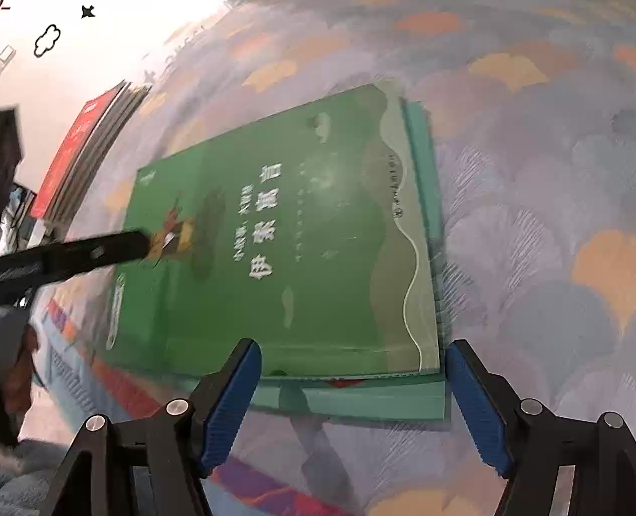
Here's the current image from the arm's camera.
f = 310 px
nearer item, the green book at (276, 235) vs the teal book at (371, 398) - the teal book
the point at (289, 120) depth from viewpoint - 200 mm
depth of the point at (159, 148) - 268 mm
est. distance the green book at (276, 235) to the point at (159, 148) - 197 mm
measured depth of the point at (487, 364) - 111 mm
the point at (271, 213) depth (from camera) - 174 mm
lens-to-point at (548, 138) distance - 132 mm
